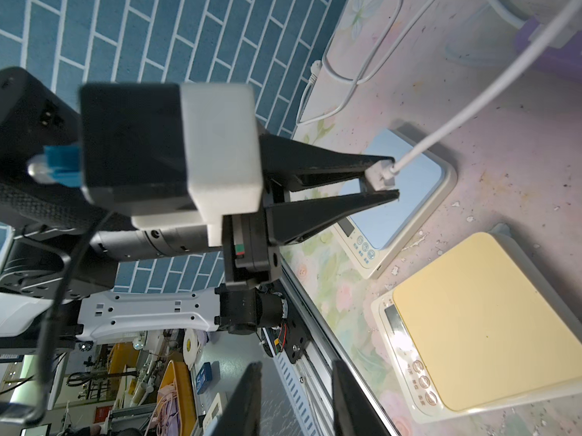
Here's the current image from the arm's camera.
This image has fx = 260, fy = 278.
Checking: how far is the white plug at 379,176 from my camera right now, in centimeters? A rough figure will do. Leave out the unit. 14
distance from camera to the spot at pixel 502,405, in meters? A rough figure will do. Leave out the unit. 0.22
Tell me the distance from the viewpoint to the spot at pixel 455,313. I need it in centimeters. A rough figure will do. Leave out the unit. 26
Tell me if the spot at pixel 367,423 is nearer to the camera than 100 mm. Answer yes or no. yes
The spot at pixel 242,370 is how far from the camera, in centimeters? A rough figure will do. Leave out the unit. 62
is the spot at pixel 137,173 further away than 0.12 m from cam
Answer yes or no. no
